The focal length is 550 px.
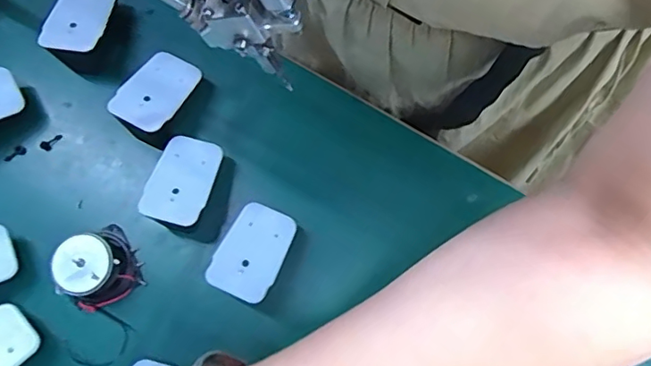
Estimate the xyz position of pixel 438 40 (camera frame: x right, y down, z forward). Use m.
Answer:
(0.066, -0.083, 0.320)

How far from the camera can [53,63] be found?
1.510 feet

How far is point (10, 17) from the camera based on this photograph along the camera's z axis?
466 mm

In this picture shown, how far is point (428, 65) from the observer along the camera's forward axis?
0.35 m

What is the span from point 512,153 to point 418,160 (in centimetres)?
9.2

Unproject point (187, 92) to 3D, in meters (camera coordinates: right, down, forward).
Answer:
(-0.107, -0.070, 0.425)

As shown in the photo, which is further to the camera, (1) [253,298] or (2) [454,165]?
(2) [454,165]

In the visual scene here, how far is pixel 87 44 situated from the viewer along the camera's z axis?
42.4 cm

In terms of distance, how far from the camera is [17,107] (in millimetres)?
429

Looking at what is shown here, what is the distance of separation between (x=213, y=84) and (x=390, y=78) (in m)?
0.15

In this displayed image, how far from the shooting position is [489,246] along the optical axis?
8.91 inches

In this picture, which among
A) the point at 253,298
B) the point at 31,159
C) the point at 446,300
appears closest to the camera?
the point at 446,300

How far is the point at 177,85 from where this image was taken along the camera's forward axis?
1.396 ft

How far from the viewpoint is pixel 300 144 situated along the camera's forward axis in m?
0.48

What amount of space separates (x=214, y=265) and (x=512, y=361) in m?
0.23

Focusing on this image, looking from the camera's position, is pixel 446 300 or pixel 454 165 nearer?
pixel 446 300

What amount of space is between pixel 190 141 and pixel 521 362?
0.975 ft

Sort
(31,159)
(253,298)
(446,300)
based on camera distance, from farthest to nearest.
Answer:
1. (31,159)
2. (253,298)
3. (446,300)

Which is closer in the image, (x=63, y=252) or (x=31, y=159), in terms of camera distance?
(x=63, y=252)

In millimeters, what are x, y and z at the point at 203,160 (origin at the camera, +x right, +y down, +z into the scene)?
(-92, -17, 411)

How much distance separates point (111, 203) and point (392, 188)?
23.1cm

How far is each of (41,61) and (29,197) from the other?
0.378 feet

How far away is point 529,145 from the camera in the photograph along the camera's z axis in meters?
0.47
